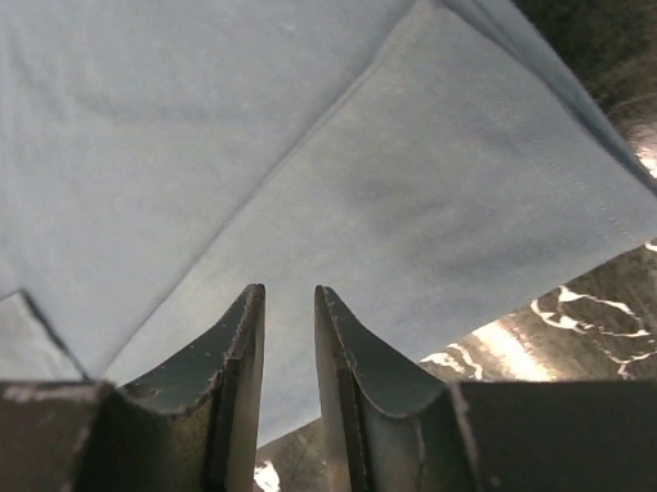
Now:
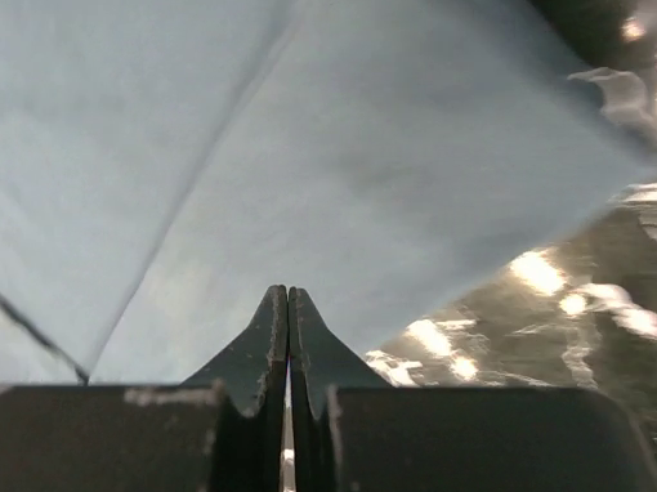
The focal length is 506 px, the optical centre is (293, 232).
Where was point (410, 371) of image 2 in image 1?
hidden
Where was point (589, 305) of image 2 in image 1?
out of view
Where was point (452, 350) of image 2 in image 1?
hidden
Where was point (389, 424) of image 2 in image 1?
on the gripper
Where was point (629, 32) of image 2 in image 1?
out of view
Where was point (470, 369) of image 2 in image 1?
hidden
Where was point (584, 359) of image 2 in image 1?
out of view
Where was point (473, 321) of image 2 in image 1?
hidden
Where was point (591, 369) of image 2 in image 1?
out of view
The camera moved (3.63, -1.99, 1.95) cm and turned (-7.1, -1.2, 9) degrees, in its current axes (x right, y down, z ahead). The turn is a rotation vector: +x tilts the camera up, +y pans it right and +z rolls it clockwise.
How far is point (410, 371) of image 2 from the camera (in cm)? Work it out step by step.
Match in image 1: hidden, so can't triangulate
Depth by eye ≈ 24.5 cm
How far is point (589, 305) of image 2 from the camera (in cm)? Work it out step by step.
Match in image 1: out of view, so can't triangulate
Depth by eye ≈ 18.6 cm
